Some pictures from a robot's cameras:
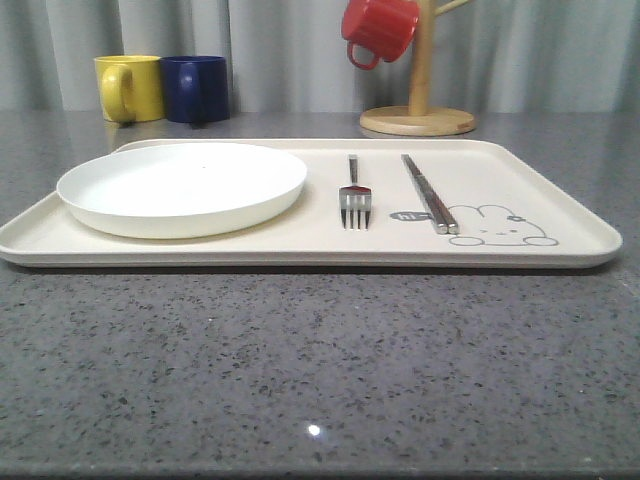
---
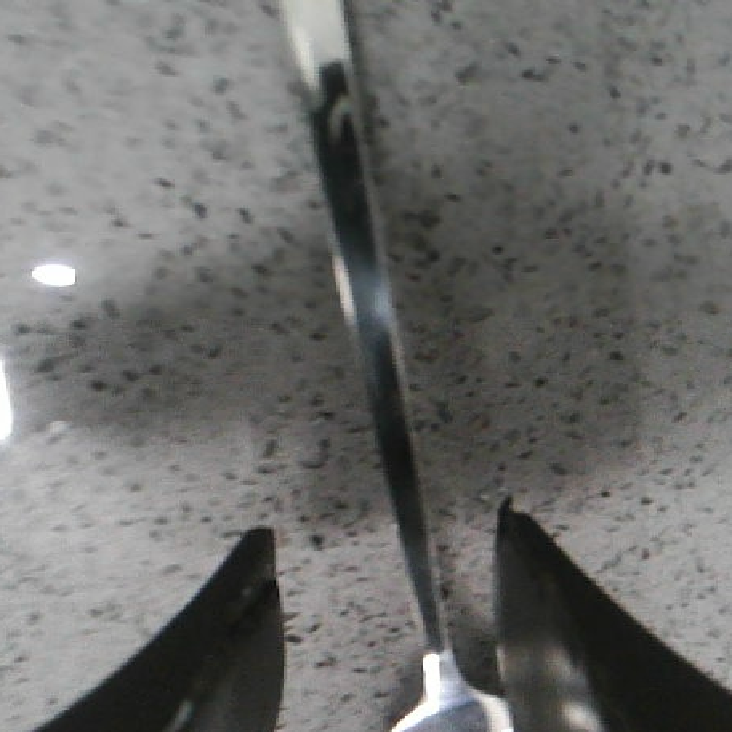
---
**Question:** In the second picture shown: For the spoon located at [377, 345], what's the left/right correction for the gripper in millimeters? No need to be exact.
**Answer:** Left 3 millimeters.

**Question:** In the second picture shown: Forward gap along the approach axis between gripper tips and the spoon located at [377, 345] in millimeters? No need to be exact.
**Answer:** 30 millimeters.

